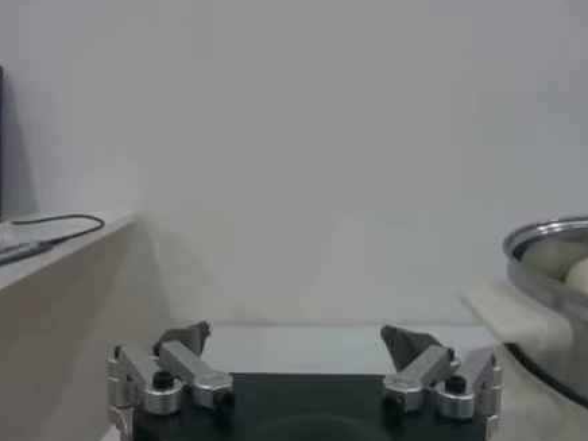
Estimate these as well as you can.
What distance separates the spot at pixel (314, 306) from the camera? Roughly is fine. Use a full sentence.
Relative to the camera, the spot at pixel (314, 306) sits at a depth of 73 centimeters.
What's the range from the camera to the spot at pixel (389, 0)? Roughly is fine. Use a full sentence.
The scene depth at the spot at pixel (389, 0) is 65 centimeters.
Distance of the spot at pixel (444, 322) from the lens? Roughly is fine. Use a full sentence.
From the viewpoint of this photo, the spot at pixel (444, 322) is 71 centimeters away.
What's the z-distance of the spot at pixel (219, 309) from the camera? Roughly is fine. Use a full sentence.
The z-distance from the camera to the spot at pixel (219, 309) is 75 centimeters.
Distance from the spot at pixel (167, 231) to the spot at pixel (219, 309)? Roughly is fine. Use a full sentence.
The spot at pixel (219, 309) and the spot at pixel (167, 231) are 16 centimeters apart.
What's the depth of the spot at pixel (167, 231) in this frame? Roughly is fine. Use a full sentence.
The spot at pixel (167, 231) appears at a camera distance of 73 centimeters.
